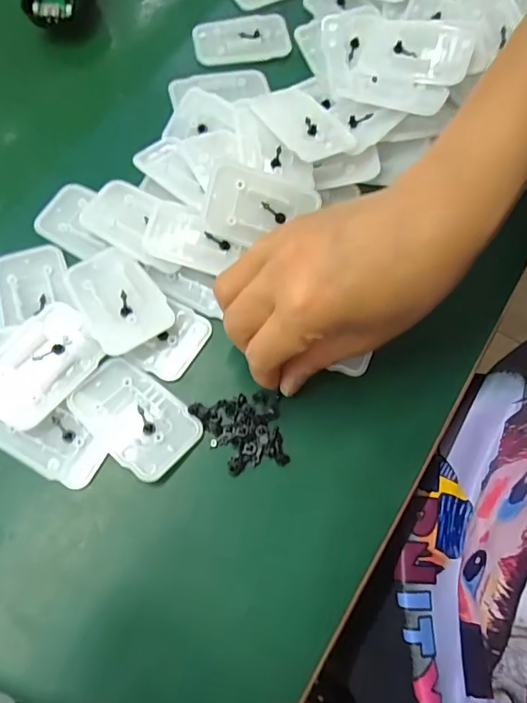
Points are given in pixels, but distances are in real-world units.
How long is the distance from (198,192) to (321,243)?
0.414 ft

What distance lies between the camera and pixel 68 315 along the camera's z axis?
0.272m

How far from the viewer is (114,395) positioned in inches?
10.17

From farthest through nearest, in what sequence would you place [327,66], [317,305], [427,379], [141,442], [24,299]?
[327,66]
[427,379]
[24,299]
[141,442]
[317,305]

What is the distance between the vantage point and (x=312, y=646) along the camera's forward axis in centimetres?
25.7

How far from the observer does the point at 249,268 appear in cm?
23.0

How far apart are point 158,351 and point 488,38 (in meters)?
0.320

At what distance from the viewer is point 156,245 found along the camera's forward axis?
287 millimetres

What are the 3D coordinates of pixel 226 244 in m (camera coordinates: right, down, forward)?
(-0.022, -0.063, 0.292)

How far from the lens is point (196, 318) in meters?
0.280

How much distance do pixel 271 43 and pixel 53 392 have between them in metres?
0.299

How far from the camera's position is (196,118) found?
0.328 m

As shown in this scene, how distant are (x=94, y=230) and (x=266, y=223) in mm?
104

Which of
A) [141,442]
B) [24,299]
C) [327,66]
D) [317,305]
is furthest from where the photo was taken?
[327,66]

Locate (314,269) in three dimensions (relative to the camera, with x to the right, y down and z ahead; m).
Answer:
(0.021, -0.033, 0.199)

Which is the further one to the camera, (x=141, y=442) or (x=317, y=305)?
(x=141, y=442)

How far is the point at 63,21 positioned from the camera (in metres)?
0.377

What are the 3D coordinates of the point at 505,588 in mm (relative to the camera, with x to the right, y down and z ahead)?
(102, 99, 193)

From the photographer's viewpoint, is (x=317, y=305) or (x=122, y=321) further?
(x=122, y=321)

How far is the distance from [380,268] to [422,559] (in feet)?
0.593

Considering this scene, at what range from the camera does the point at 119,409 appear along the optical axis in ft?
0.837

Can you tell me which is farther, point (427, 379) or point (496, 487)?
point (427, 379)
